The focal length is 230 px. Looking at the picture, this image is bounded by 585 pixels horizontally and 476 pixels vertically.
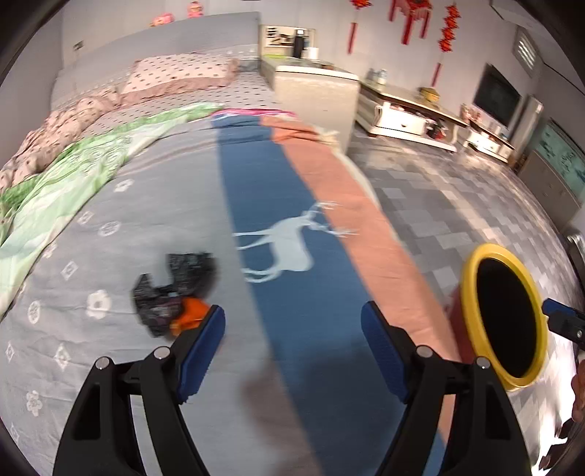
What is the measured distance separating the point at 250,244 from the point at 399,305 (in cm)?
20.3

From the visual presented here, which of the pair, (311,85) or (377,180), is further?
(377,180)

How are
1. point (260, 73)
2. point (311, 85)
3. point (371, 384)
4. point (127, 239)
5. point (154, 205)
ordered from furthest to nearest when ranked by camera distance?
point (260, 73) → point (311, 85) → point (154, 205) → point (127, 239) → point (371, 384)

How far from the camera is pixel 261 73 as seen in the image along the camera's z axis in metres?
1.160

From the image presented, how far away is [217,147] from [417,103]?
199.1 cm

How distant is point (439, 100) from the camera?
199.8 cm

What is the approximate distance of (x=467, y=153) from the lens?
224.9cm

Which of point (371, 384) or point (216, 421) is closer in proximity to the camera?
point (216, 421)

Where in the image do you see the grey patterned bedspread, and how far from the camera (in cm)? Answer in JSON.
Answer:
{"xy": [109, 204], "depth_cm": 32.8}

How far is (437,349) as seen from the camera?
0.216m

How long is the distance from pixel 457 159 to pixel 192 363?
289.7 centimetres

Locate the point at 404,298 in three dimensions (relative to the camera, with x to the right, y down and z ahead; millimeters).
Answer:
(142, 61, 255)

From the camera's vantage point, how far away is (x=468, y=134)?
220.6 cm

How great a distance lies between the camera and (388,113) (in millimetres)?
1533

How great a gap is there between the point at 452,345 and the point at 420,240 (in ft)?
3.081

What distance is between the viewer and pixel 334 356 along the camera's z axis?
20.6 centimetres

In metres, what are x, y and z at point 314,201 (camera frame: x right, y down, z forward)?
(0.033, -0.073, 0.334)

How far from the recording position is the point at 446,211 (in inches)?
48.88
